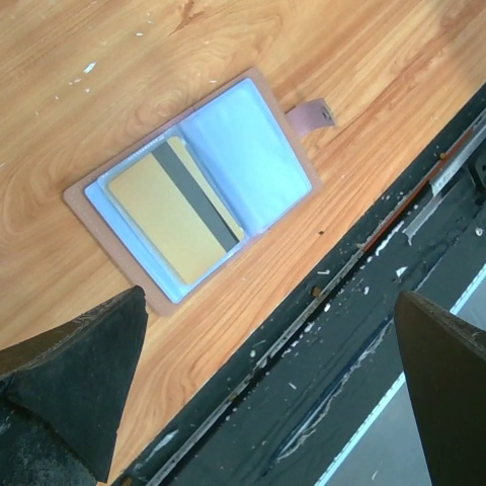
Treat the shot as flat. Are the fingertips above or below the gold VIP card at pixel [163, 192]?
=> below
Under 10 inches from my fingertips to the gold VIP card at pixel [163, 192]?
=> yes
